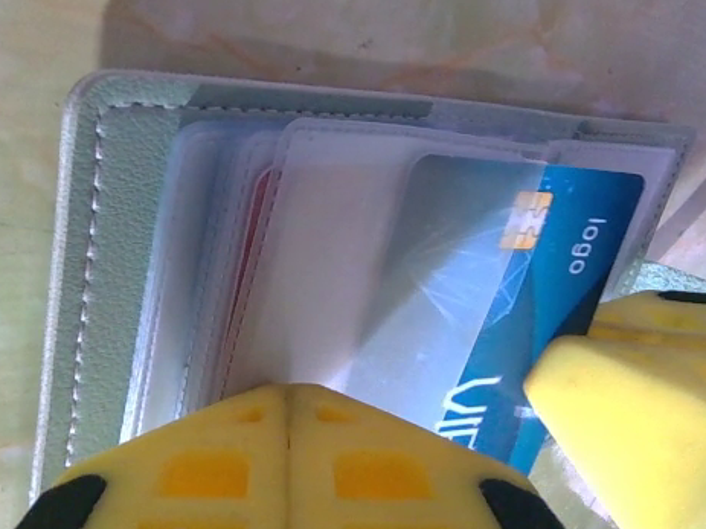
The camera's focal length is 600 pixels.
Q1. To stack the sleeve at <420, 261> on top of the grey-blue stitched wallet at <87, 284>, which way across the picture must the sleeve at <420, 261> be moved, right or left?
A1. left

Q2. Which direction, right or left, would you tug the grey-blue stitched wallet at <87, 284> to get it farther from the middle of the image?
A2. left

